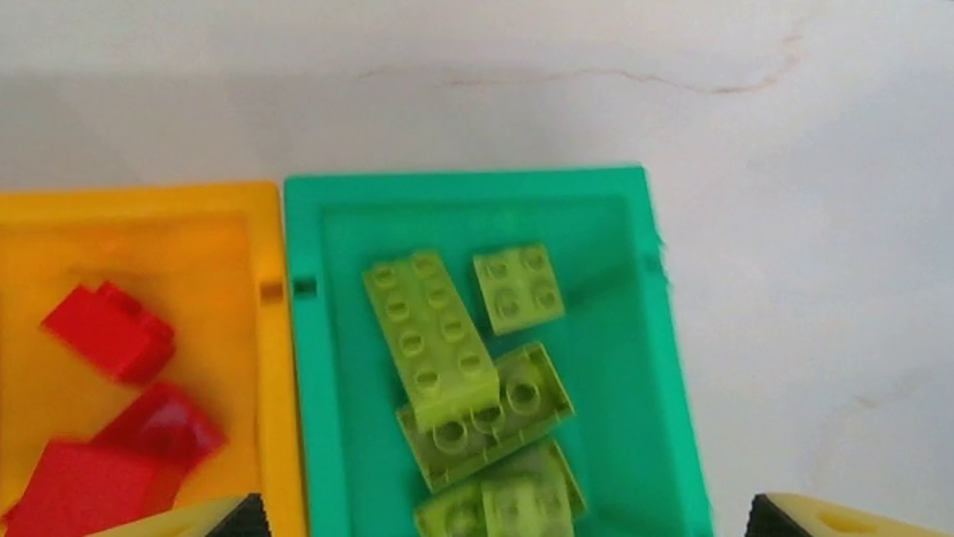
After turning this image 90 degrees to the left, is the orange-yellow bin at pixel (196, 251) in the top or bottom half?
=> bottom
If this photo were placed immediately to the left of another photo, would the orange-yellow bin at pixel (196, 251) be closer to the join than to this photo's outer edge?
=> no
